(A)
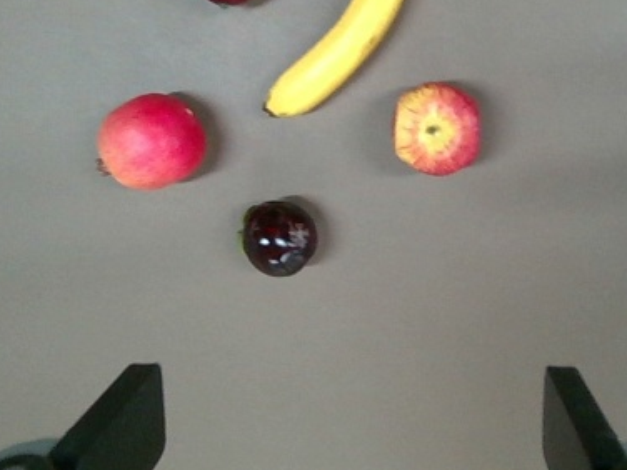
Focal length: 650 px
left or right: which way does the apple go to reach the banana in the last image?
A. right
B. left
B. left

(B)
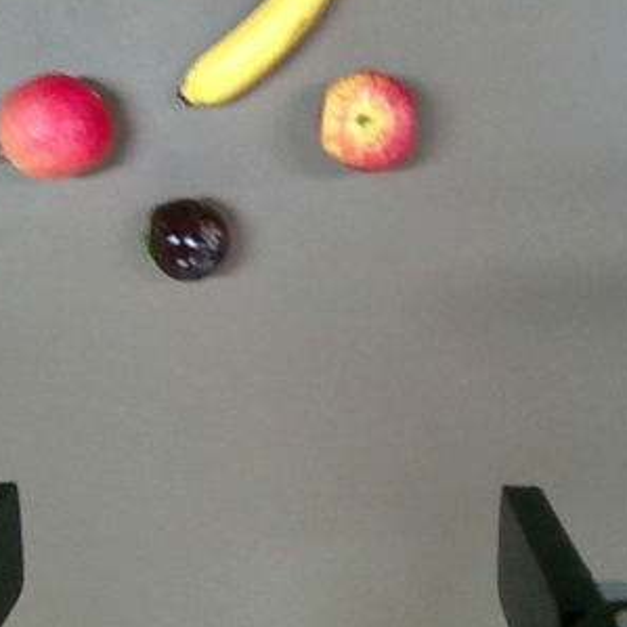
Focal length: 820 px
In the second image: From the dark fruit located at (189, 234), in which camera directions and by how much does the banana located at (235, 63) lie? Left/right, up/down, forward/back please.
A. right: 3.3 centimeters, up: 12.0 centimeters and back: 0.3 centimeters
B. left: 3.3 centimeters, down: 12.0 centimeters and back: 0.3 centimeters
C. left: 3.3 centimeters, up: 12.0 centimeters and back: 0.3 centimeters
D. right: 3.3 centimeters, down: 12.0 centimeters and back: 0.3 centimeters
A. right: 3.3 centimeters, up: 12.0 centimeters and back: 0.3 centimeters

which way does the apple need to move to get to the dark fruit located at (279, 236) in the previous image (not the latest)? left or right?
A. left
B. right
A. left

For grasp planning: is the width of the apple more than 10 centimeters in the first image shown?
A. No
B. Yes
A. No

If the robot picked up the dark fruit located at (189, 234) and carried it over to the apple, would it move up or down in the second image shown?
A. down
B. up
B. up

